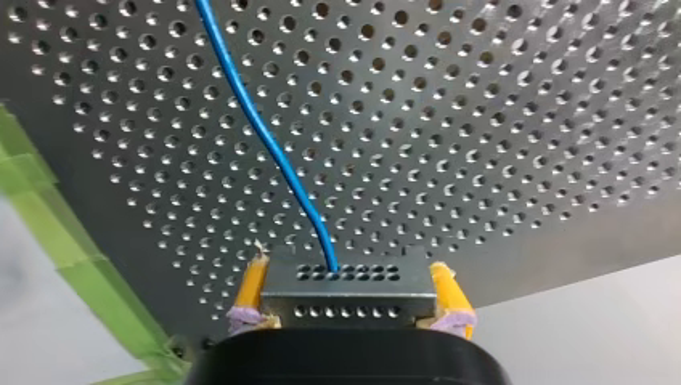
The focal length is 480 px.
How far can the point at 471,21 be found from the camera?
26.9 centimetres

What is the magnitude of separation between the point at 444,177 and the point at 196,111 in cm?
16.4

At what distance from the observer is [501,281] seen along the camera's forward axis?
37.2cm

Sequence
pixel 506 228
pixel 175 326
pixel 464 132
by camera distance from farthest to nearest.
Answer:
pixel 175 326, pixel 506 228, pixel 464 132

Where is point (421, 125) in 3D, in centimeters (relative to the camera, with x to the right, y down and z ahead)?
(5.0, -5.0, 30.3)

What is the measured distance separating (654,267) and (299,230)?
0.268 metres

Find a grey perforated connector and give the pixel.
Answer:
(346,287)

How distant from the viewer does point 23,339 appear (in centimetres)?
40.9

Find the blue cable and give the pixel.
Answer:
(265, 137)

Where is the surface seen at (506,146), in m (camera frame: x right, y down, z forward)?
(0.106, -0.038, 0.313)

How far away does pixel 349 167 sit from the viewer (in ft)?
1.065

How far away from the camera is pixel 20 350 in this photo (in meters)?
0.417

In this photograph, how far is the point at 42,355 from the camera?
42.0 centimetres

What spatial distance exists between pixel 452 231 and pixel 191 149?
0.616ft

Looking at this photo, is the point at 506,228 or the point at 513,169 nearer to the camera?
the point at 513,169

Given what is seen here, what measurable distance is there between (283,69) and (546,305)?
28.0 cm

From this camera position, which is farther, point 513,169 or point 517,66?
point 513,169

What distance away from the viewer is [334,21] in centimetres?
27.0

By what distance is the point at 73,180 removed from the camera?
0.325 m
